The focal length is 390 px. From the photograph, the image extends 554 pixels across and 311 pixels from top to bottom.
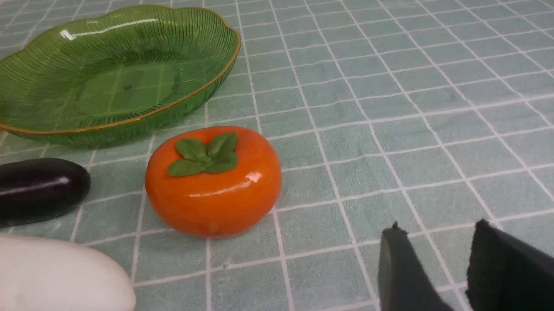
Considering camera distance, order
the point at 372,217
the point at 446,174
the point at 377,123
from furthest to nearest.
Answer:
1. the point at 377,123
2. the point at 446,174
3. the point at 372,217

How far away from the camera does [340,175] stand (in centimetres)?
30.2

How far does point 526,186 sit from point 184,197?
0.235 m

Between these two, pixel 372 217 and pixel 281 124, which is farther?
pixel 281 124

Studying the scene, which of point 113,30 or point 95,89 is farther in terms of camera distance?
point 113,30

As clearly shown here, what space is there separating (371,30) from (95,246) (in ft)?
1.245

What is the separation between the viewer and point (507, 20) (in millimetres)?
462

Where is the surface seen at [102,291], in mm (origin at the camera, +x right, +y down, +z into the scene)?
(-91, 64, 196)

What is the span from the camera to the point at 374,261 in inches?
9.67

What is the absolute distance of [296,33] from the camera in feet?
1.594

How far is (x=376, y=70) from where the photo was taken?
407 millimetres

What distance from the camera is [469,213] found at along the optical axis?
267 millimetres

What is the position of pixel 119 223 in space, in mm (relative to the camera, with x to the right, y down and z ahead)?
(-120, 44, 284)

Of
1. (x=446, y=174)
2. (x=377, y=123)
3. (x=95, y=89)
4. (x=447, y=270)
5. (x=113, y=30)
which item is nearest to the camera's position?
(x=447, y=270)

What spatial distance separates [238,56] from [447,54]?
229mm

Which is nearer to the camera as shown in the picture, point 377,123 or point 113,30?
point 377,123

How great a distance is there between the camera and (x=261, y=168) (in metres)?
0.238

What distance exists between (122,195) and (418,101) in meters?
0.268

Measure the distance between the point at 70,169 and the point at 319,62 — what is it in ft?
0.875

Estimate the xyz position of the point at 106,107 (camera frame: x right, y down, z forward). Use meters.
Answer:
(-0.180, -0.056, 0.397)

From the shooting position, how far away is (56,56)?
44.6cm

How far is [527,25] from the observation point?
1.473 ft

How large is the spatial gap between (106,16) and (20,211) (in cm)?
28.2
